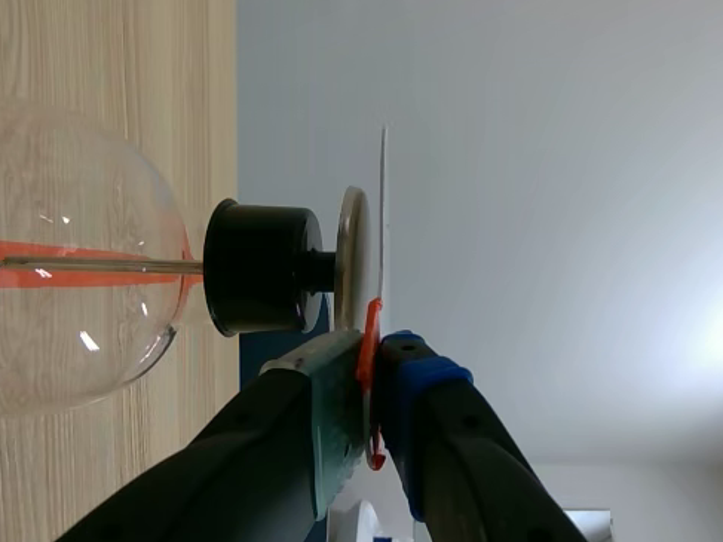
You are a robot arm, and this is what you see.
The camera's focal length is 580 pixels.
| the black stopper at pixel (266, 268) width estimate (centimeters) | 3.4 |
